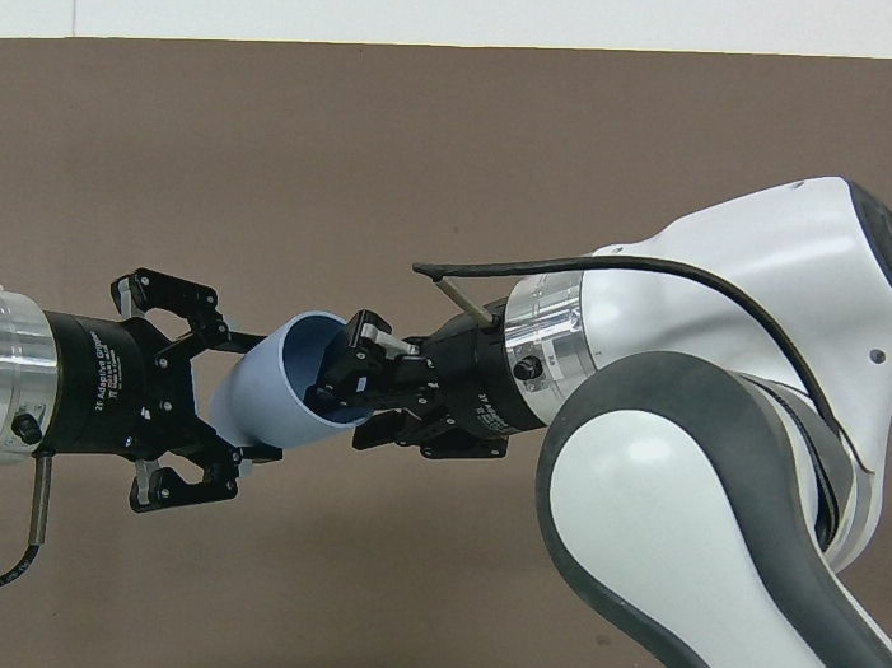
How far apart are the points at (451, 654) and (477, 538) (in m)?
0.114
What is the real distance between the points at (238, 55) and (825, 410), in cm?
75.6
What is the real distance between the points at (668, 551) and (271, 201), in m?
0.698
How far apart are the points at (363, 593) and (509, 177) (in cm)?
44.2
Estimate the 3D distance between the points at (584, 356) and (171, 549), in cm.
56.8
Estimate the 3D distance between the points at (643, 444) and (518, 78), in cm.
69.7
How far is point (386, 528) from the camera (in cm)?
84.6
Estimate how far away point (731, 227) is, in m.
0.369
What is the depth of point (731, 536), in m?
0.285
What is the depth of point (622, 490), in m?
0.299
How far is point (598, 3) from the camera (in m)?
0.893
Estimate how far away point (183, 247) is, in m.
0.875
